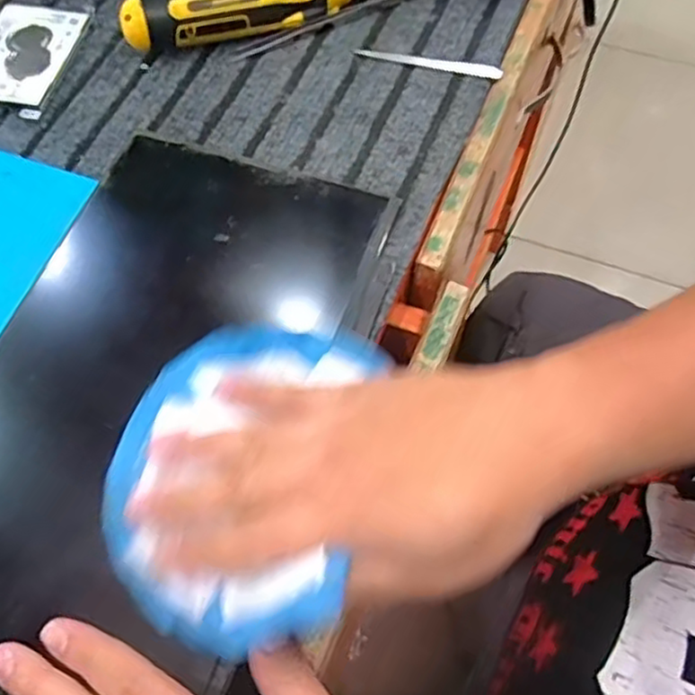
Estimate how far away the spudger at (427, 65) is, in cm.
47.5
